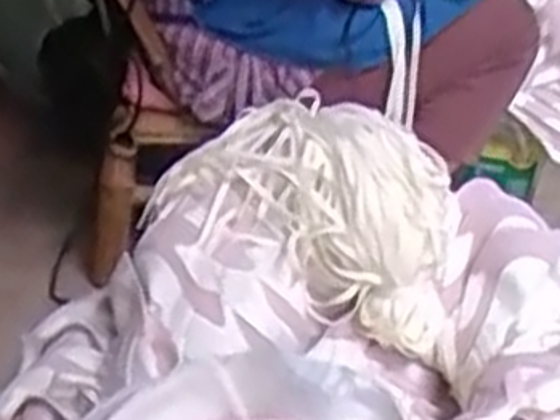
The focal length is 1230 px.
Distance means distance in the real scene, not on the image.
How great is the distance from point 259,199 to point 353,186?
0.091 metres

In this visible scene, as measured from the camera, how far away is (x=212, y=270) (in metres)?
1.148

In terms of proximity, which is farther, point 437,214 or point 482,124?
point 482,124

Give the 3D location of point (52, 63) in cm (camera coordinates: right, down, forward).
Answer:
(-30.9, -19.9, 167.8)

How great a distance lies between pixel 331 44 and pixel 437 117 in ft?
0.718

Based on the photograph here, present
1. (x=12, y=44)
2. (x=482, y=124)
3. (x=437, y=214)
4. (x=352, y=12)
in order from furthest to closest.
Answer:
(x=12, y=44) → (x=482, y=124) → (x=352, y=12) → (x=437, y=214)

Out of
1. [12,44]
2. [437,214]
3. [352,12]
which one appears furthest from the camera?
[12,44]

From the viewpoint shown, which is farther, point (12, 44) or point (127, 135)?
point (12, 44)

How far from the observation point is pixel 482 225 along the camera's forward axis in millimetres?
1252

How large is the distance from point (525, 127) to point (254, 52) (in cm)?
40.3

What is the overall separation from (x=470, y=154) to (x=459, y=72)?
0.425ft

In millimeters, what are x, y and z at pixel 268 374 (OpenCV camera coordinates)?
(-8, 112, 835)

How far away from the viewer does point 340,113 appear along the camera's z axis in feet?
4.080

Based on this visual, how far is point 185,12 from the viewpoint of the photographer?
145.8 cm

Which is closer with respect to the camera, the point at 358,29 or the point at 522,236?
the point at 522,236

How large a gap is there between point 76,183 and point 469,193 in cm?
74.7

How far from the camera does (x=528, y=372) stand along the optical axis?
1082mm

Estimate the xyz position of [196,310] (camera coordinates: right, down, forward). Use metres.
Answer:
(-0.076, 0.091, 1.119)

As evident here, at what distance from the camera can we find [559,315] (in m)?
1.174

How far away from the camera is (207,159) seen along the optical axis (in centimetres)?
120.1

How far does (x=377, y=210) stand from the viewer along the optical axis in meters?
1.157

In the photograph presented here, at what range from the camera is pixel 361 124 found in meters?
1.209

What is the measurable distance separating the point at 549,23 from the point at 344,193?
50.7 centimetres
